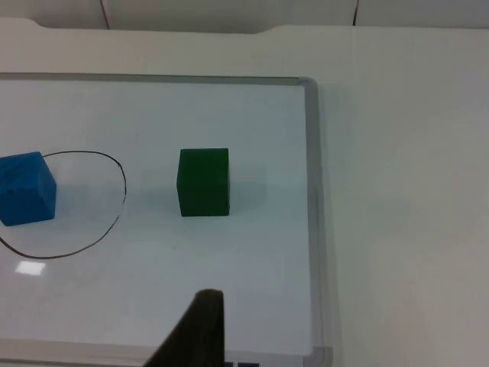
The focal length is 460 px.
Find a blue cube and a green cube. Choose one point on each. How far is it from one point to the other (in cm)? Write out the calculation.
Blue cube: pixel (27, 189), depth ≈ 43.7 cm
Green cube: pixel (204, 183), depth ≈ 43.4 cm
Difference in the image plane ≈ 16.5 cm
Depth difference = 43.7 - 43.4 = 0.3 cm
Distance = sqrt(difference in the image plane^2 + depth difference^2) = sqrt(16.5^2 + 0.3^2) = 16.5 cm
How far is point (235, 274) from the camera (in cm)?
42.5
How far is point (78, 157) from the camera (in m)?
0.534
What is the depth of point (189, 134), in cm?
55.3
